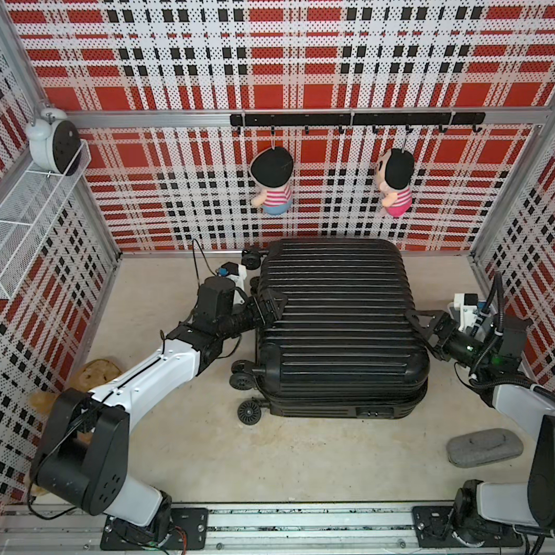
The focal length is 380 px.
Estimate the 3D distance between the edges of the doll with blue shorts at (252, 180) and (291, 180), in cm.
9.8
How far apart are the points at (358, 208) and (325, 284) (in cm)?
40.8
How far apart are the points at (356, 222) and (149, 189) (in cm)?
63.6
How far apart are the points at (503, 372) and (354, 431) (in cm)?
34.9
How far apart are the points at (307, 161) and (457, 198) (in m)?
0.464
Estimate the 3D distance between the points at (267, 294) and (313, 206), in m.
0.494
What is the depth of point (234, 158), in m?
1.027
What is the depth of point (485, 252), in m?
1.235
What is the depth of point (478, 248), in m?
1.235
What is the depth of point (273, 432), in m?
0.875
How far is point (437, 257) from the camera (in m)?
1.270
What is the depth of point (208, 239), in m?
1.262
